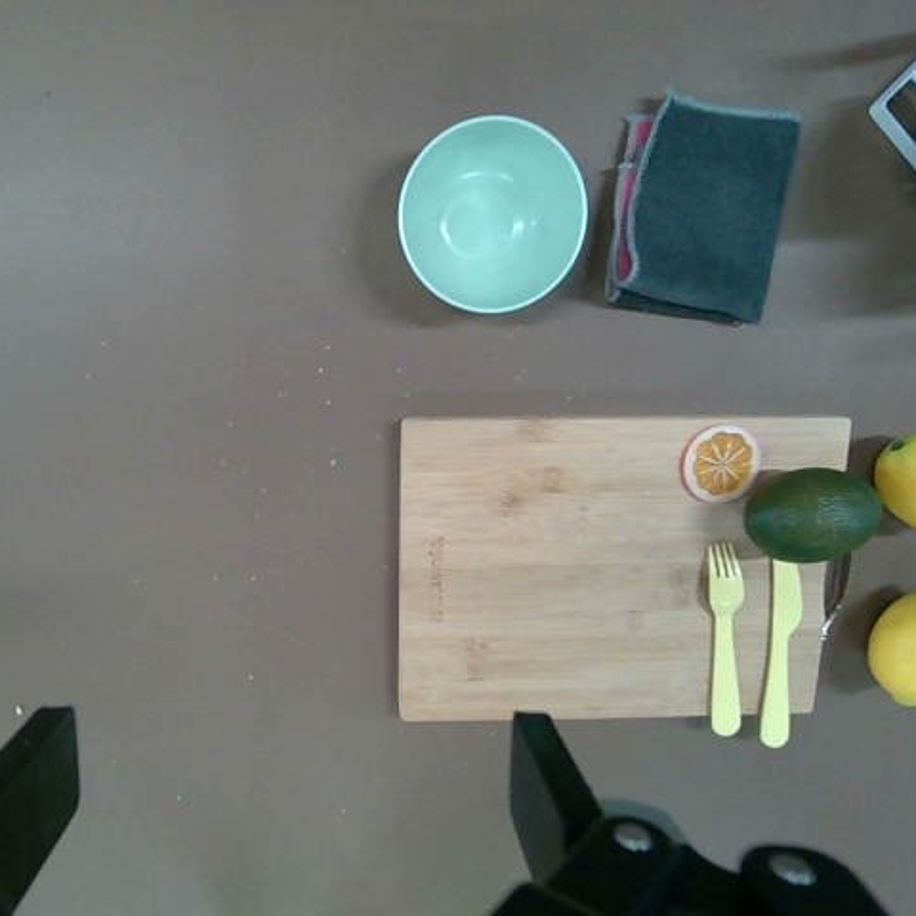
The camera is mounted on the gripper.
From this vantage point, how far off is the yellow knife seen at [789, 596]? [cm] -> 55.4cm.
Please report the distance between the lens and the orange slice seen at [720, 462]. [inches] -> 20.9in.
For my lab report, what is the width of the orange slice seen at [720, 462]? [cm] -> 5.7cm.
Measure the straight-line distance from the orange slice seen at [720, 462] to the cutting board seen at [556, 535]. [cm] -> 12.8cm.
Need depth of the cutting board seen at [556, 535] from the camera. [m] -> 0.544m.
